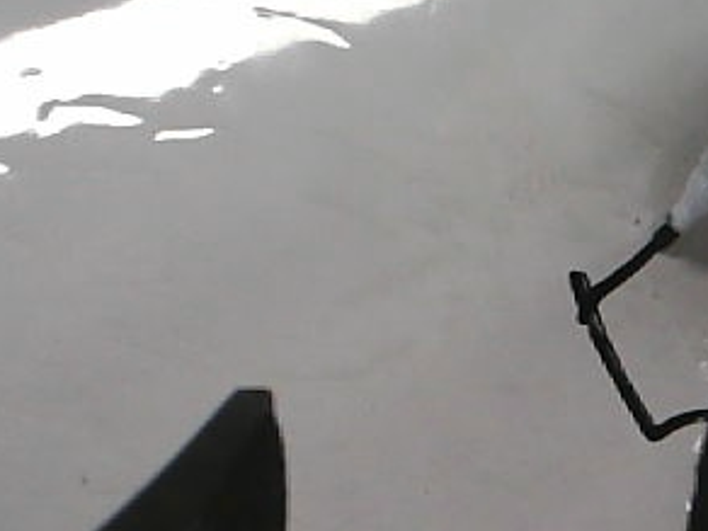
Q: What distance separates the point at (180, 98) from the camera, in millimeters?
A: 261 millimeters from the camera.
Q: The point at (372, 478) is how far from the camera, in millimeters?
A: It's 247 millimeters away.
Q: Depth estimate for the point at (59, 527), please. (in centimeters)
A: 23.0 centimeters or so.
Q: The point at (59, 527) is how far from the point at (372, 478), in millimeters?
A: My estimate is 59 millimeters.
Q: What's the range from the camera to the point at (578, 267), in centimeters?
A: The depth is 27.4 centimeters.
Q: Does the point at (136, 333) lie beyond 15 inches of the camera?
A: no
